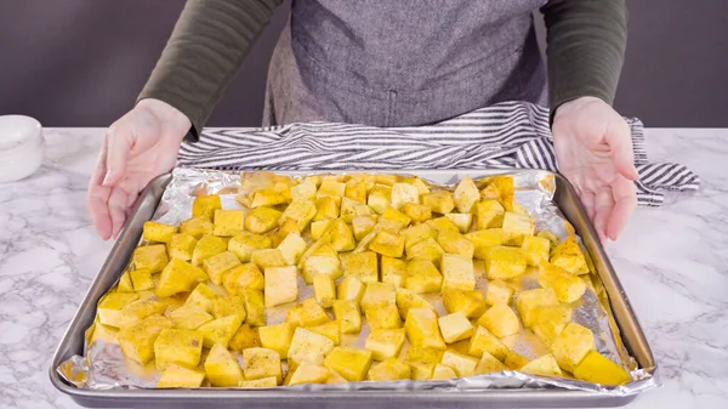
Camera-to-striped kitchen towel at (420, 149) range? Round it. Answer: It's roughly 42 inches from the lens.
